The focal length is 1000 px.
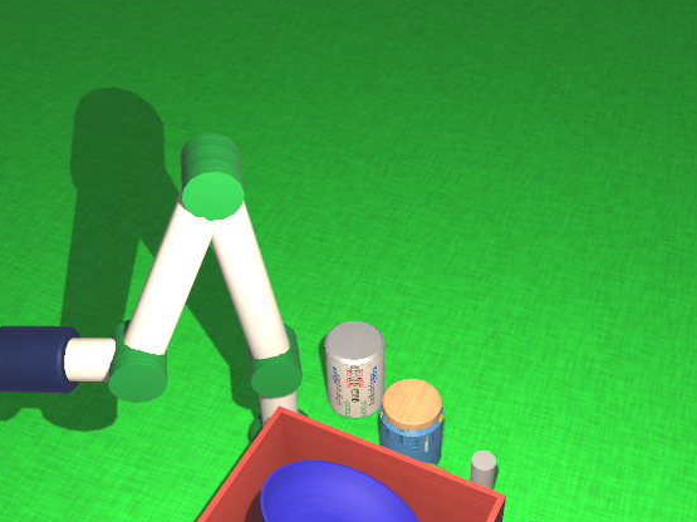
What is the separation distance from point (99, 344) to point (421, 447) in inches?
15.62

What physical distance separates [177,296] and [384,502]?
0.306 metres

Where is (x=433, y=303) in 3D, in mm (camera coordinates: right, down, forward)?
(122, 60, 1440)

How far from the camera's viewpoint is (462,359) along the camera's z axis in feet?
4.459

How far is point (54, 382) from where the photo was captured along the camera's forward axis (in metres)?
1.008

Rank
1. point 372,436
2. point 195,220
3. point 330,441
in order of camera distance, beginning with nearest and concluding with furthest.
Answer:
1. point 195,220
2. point 330,441
3. point 372,436

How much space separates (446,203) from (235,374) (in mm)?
470

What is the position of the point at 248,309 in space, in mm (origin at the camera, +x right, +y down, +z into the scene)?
(-107, 51, 1062)

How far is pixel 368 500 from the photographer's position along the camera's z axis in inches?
41.49

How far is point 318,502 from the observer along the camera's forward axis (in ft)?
3.419

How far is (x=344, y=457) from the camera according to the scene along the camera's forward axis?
1.080 m

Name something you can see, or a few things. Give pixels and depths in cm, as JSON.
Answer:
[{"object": "cylinder", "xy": [482, 468], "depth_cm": 115.0}, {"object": "can", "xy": [354, 369], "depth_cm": 122.1}, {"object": "jar", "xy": [412, 420], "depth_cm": 115.3}]

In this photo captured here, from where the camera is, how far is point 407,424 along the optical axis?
3.781 feet

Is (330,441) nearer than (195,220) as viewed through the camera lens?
No

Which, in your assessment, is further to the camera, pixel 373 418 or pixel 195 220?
pixel 373 418

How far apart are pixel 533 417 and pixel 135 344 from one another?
543 millimetres

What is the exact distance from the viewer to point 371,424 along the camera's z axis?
1281 mm

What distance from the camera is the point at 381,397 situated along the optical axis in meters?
1.286
